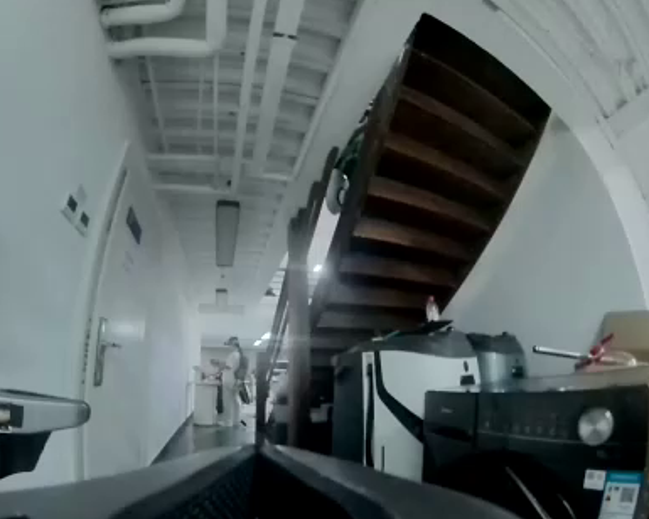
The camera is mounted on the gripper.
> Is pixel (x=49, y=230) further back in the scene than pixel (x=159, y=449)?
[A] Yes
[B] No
B
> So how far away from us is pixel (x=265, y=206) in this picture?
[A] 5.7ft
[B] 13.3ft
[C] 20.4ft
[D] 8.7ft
D
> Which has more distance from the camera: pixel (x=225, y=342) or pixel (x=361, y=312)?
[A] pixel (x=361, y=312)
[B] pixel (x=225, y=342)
B
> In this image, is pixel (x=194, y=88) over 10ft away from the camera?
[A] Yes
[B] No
B
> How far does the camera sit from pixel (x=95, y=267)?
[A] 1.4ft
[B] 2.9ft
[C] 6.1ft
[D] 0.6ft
B
